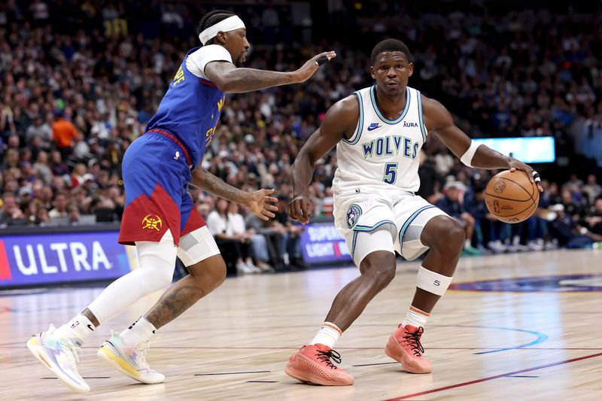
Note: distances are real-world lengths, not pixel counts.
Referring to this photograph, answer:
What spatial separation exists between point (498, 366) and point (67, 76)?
1587 centimetres

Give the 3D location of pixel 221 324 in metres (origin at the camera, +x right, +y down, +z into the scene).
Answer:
(-0.72, 1.12, 8.45)

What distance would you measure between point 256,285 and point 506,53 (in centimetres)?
2010

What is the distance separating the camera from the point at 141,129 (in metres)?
18.4

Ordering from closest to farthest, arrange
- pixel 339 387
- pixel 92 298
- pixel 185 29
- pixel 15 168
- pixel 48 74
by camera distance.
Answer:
pixel 339 387 → pixel 92 298 → pixel 15 168 → pixel 48 74 → pixel 185 29

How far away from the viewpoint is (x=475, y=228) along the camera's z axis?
21188 millimetres

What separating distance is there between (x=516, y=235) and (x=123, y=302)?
18.3 meters

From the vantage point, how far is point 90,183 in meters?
16.2

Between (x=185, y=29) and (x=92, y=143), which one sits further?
(x=185, y=29)

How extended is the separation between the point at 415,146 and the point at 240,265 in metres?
11.0

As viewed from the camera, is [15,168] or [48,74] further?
[48,74]

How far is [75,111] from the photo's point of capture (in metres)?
18.7

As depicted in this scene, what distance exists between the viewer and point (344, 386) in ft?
16.0

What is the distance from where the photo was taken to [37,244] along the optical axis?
13.7 metres

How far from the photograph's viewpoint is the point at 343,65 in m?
28.2

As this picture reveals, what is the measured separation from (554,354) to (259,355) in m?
1.91

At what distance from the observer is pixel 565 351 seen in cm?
584

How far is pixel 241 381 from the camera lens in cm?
515

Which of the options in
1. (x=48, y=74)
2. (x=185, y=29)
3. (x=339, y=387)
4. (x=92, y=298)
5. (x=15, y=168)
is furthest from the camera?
(x=185, y=29)

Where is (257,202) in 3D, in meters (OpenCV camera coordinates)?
(-0.24, 0.01, 5.23)

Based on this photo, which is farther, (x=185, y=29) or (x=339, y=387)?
(x=185, y=29)

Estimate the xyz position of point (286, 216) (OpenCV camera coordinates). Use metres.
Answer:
(-0.27, 0.30, 17.45)

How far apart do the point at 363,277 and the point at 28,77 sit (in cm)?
1545
